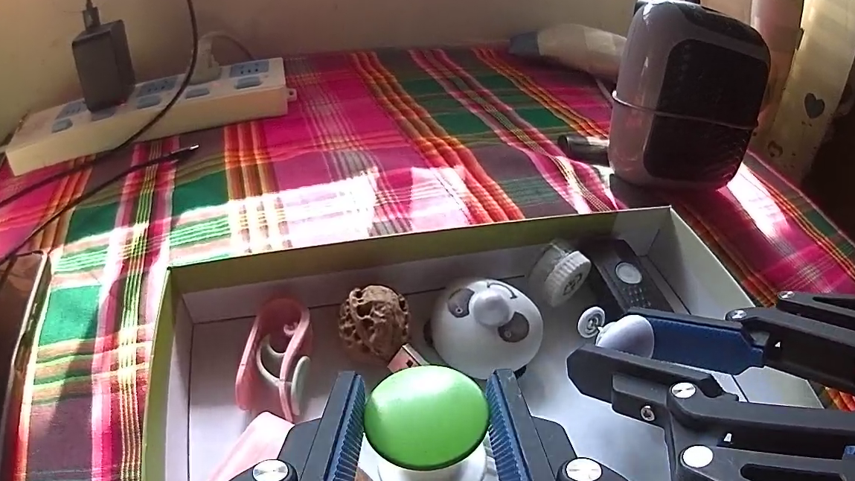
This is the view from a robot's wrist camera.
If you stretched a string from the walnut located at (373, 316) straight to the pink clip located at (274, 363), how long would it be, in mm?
40
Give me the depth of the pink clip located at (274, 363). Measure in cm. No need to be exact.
16
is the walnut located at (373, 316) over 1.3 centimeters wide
Yes
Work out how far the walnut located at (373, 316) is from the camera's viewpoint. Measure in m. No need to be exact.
0.16
